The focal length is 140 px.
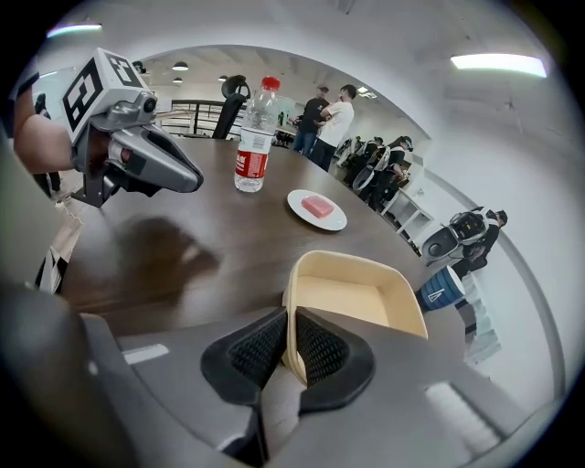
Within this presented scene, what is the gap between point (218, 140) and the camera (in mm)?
569

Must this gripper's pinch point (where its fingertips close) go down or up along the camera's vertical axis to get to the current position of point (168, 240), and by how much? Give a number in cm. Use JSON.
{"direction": "up", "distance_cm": 4.6}

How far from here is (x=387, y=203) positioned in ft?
10.143

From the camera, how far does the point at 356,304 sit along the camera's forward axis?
6.13 inches

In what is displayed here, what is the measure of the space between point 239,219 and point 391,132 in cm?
503.5

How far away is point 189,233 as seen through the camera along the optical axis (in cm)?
17.7

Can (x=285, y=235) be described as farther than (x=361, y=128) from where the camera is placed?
No

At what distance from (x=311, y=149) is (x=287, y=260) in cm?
270.4

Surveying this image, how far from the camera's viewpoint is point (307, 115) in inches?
76.28

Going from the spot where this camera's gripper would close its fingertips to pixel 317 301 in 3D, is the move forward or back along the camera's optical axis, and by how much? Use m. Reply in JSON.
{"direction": "forward", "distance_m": 0.042}

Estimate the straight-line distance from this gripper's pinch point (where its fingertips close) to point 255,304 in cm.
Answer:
5.9

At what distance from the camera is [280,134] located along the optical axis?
138.82 inches

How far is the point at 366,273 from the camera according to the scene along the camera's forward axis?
0.160 m

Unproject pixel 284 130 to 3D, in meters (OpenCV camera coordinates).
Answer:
(-0.204, -2.635, 2.948)

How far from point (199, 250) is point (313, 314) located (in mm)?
163

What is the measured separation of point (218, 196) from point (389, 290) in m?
0.343

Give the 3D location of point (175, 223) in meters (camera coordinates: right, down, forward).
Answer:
(-0.184, -0.020, 0.179)

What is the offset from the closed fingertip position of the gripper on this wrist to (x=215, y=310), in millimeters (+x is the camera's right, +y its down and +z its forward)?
(-76, 26, 19)

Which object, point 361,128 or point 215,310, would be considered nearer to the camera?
point 215,310

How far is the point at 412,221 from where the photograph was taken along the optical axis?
262.4 cm

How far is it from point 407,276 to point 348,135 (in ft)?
18.175

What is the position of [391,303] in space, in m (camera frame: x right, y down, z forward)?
(0.138, 0.094, 0.158)

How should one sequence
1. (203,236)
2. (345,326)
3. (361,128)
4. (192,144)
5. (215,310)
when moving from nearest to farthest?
(345,326)
(215,310)
(203,236)
(192,144)
(361,128)

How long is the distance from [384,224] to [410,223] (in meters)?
3.297

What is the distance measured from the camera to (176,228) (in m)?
0.175

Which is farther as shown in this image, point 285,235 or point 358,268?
point 285,235

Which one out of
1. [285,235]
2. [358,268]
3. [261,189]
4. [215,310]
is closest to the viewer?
[215,310]
